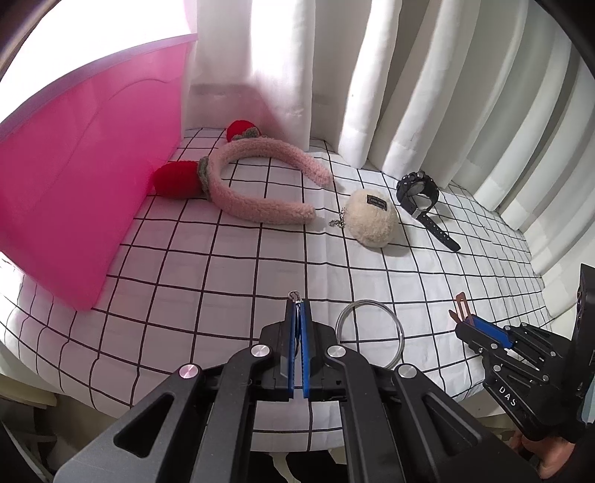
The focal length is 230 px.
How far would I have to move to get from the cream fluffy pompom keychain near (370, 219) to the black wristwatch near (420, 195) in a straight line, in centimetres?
Approximately 20 cm.
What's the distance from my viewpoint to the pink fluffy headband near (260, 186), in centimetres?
Approximately 29 cm.
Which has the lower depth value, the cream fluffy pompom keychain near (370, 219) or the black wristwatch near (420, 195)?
The cream fluffy pompom keychain.
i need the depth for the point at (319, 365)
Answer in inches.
Approximately 3 in.
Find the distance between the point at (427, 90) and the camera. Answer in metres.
Approximately 0.24 m.
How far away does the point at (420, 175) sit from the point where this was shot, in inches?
Approximately 12 in.
